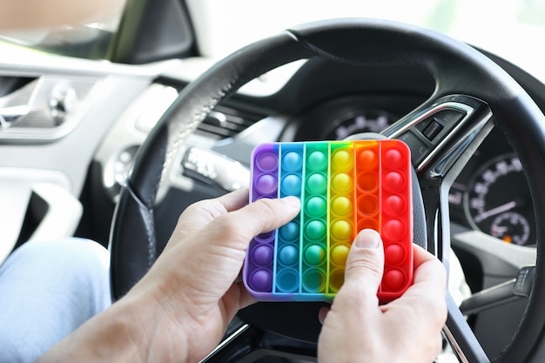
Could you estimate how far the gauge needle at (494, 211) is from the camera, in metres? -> roughly 1.079 metres
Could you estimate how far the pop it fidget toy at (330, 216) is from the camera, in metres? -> roughly 0.714 metres
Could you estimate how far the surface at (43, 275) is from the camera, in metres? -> roughly 0.875 metres
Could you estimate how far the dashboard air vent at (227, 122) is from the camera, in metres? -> roughly 1.176 metres
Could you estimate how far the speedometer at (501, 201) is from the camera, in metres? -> roughly 1.079 metres
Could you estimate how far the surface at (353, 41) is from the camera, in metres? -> roughly 0.789 metres
